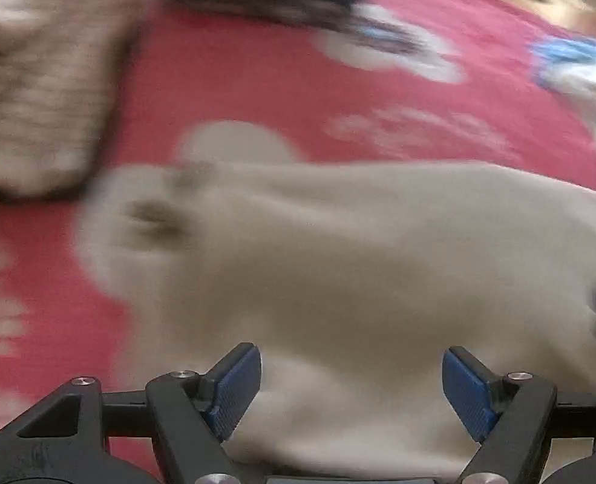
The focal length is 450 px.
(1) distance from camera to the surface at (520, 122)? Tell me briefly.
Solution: 47.9 cm or so.
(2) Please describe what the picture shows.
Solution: The picture shows a slightly blurred view of a beige cloth item lying on a red fabric with pale patterns, with a dark gripper in the foreground and other items near the edges.
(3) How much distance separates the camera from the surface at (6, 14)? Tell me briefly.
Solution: Maybe 20.8 cm.
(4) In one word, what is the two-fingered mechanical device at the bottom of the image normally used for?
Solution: Grasping
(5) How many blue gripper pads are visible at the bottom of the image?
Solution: Two pads
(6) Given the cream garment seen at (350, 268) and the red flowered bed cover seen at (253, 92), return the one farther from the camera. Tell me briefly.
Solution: The red flowered bed cover is the farther one.
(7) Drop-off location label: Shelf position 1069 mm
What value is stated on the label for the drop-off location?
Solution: The stated value is 1069 mm.
